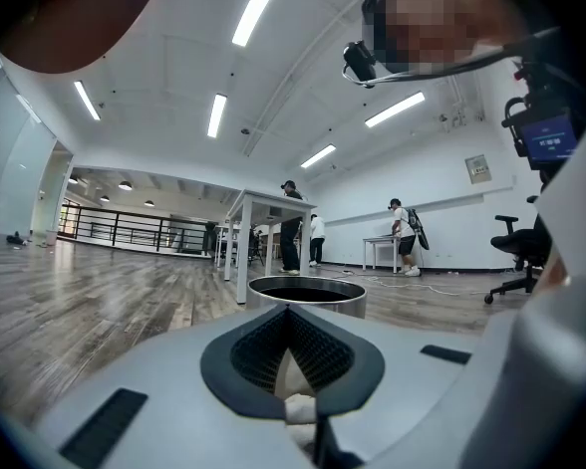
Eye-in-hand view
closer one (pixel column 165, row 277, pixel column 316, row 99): pixel column 165, row 277
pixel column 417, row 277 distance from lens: 201 centimeters
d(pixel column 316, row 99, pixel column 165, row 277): 394 centimeters
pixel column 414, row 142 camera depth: 279 centimeters
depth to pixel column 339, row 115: 281 centimeters
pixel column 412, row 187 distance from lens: 294 centimeters
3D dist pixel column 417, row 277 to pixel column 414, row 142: 318 centimeters
